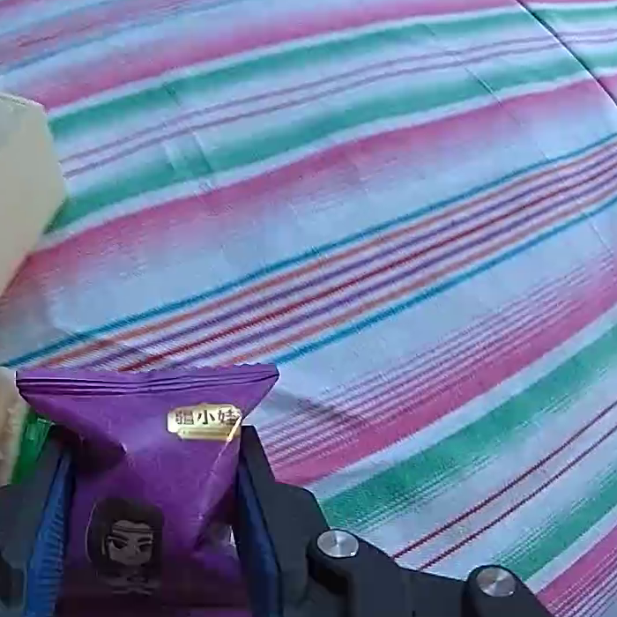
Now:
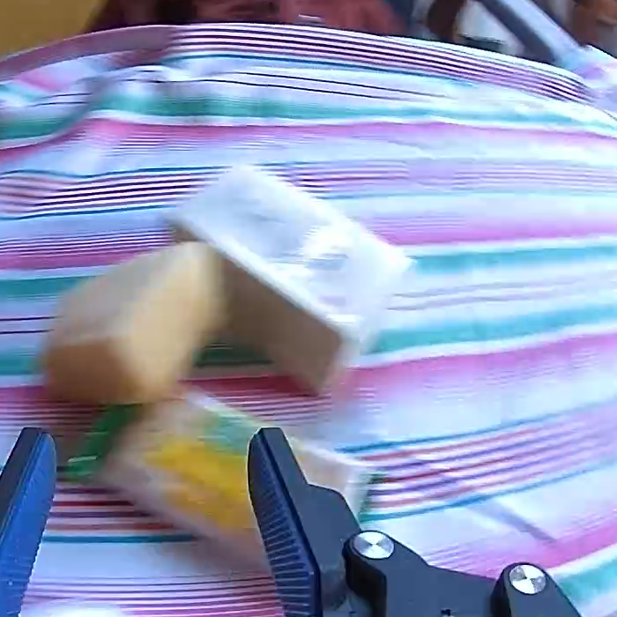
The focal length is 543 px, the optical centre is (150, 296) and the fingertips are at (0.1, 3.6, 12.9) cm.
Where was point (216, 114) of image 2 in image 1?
out of view
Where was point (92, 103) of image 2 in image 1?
out of view
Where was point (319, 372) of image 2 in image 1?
out of view
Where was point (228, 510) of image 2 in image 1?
out of view
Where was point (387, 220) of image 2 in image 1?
[75, 72]
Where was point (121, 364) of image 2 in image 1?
out of view
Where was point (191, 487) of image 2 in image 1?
out of view
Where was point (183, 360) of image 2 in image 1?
out of view
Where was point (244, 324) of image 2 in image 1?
out of view
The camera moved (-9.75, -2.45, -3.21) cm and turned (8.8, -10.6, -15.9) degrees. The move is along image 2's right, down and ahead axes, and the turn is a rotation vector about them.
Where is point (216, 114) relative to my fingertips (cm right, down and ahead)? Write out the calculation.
Same point in image 1: out of view, so can't triangulate
Estimated depth ≈ 34.2 cm
Right of the camera ≈ 4.3 cm
Down from the camera ≈ -12.0 cm
From the fingertips = (right, down, depth) - fingertips = (4.3, -12.0, 34.2) - (0.1, 3.6, 12.9) = (4.2, -15.6, 21.3) cm
Would closing now pinch that exact spot? no
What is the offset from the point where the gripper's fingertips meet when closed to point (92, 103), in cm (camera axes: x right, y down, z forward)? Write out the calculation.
Same point in image 1: out of view, so can't triangulate
Estimated depth ≈ 34.0 cm
Right of the camera ≈ -3.8 cm
Down from the camera ≈ -12.7 cm
From the fingertips = (right, down, depth) - fingertips = (-3.8, -12.7, 34.0) - (0.1, 3.6, 12.9) = (-3.9, -16.3, 21.1) cm
Would closing now pinch that exact spot? no
